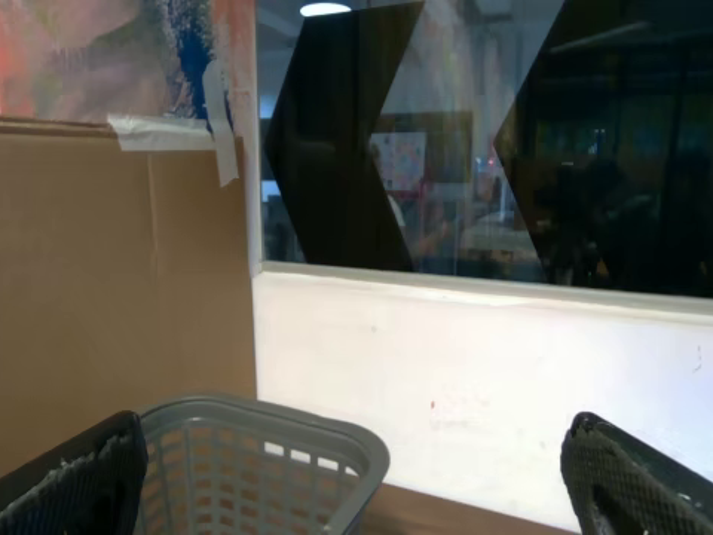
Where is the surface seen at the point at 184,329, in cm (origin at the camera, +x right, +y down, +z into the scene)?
(-26.1, 9.4, 72.7)

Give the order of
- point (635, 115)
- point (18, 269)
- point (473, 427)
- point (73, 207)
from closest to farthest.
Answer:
point (18, 269) < point (73, 207) < point (635, 115) < point (473, 427)

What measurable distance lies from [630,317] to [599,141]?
0.818ft

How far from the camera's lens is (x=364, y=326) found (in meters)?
0.826

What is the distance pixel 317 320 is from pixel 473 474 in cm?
36.6

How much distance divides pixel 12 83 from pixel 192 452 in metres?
0.449

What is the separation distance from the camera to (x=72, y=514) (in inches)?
2.98

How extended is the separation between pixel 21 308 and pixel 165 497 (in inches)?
10.53

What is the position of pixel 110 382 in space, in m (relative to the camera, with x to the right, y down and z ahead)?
(-0.315, 0.147, 0.609)

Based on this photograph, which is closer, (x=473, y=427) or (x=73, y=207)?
(x=73, y=207)

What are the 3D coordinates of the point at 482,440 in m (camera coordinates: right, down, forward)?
(0.202, 0.279, 0.777)

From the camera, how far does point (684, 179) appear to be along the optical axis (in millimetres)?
649

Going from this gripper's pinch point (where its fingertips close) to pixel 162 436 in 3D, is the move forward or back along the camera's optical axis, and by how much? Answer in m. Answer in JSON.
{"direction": "forward", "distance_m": 0.463}

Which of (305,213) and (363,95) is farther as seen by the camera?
(305,213)

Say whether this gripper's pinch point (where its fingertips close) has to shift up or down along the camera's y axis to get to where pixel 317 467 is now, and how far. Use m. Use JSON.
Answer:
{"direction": "down", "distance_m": 0.184}

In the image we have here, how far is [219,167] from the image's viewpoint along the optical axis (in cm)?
77.5

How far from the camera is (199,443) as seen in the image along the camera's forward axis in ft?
1.906

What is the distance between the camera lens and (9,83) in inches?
18.91

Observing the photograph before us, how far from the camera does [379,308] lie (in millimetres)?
811

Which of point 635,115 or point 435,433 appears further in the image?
point 435,433

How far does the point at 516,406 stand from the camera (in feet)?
2.456

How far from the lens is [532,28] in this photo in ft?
2.251

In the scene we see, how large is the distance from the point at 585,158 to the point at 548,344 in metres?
0.274

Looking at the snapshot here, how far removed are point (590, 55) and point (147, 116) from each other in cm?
60.9

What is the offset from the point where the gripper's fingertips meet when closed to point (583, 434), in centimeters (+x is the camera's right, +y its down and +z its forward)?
(4.3, -0.3, -0.7)

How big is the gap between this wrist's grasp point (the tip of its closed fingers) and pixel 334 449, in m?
0.448

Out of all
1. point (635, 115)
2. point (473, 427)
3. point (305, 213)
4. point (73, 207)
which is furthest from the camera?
point (305, 213)
